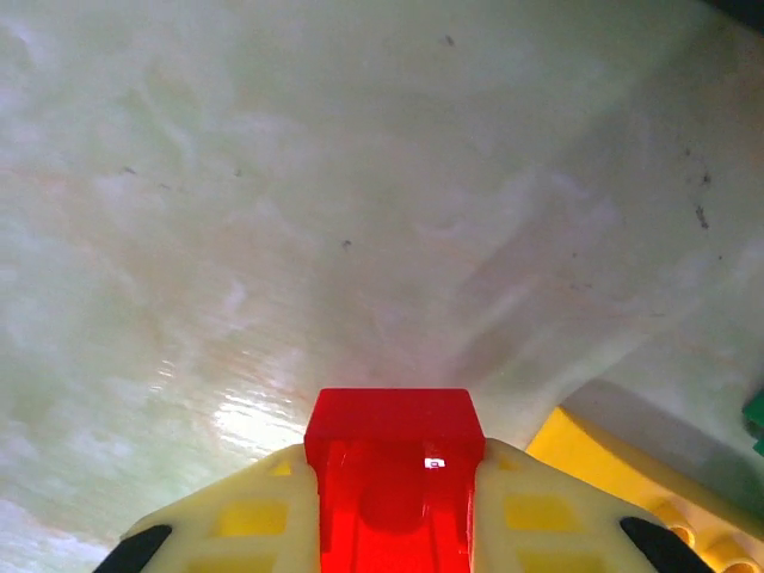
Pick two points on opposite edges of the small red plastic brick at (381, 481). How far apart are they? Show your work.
Actual size ≈ 2.6 cm
Edge pixels: (318, 481), (473, 481)
Apparent size = 473 − 318 = 155 px
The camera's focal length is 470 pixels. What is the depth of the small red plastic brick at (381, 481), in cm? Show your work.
Distance from the camera = focal length × actual size / apparent size = 470 × 2.6 / 155 = 7.9 cm
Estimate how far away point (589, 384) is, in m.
0.11
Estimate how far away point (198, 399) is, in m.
0.11
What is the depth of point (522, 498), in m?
0.07
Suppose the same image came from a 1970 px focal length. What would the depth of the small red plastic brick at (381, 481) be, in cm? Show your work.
Distance from the camera = focal length × actual size / apparent size = 1970 × 2.6 / 155 = 33.0 cm
